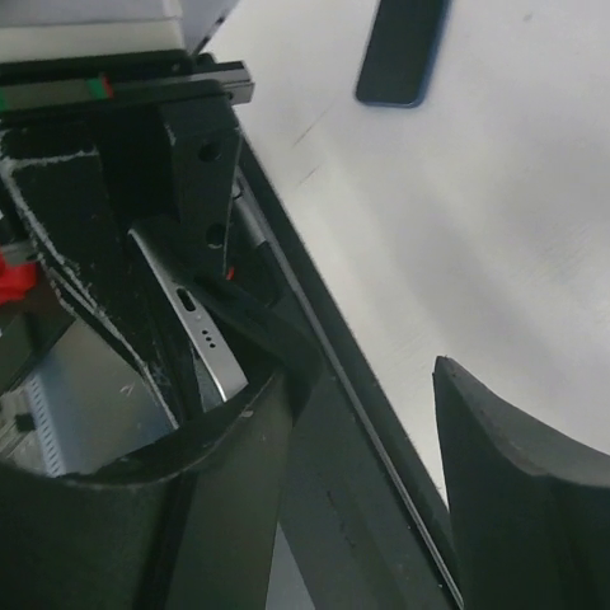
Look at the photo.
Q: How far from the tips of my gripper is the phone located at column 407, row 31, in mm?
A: Distance is 385mm.
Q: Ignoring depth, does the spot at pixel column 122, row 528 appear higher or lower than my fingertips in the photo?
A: In the photo, the spot at pixel column 122, row 528 appears lower than the fingertips.
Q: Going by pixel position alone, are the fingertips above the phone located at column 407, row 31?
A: No.
